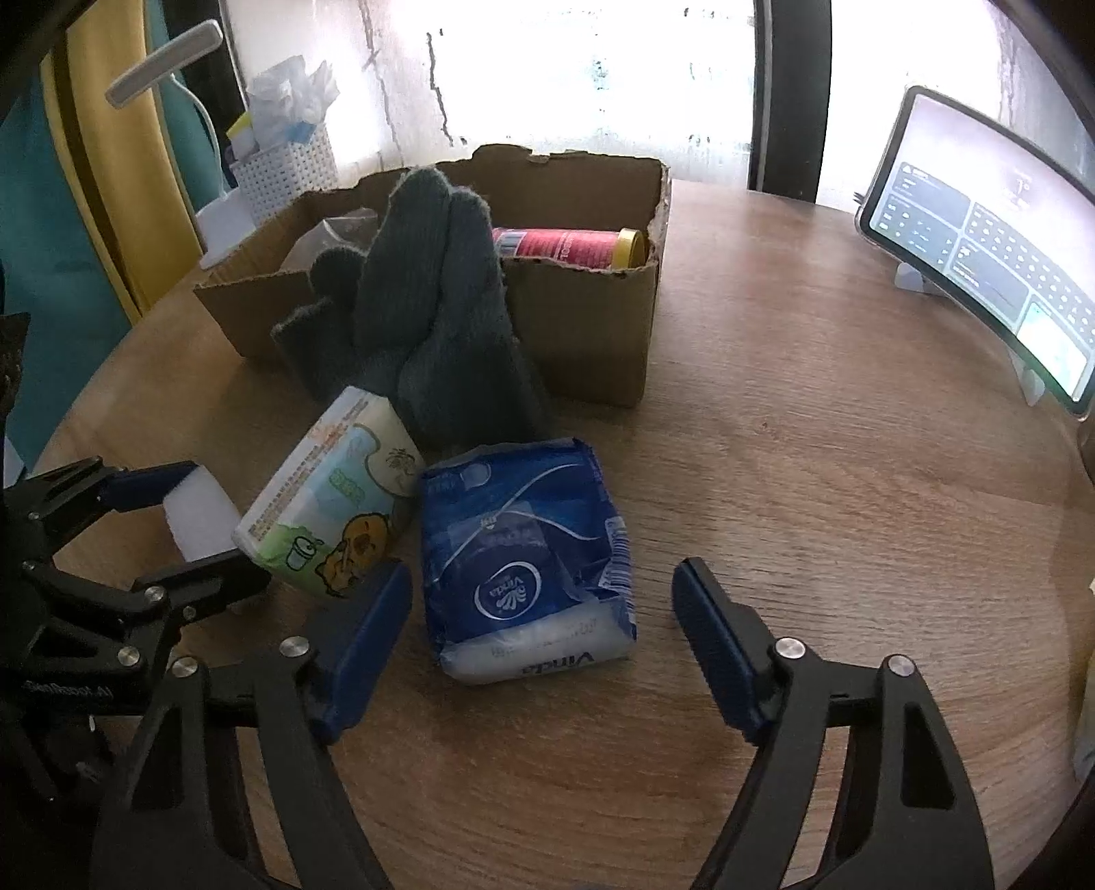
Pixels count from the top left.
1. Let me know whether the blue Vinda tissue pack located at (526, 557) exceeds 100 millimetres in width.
No
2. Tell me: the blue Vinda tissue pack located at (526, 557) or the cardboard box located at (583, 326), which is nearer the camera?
The blue Vinda tissue pack
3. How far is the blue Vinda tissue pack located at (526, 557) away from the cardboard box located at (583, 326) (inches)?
3.0 inches
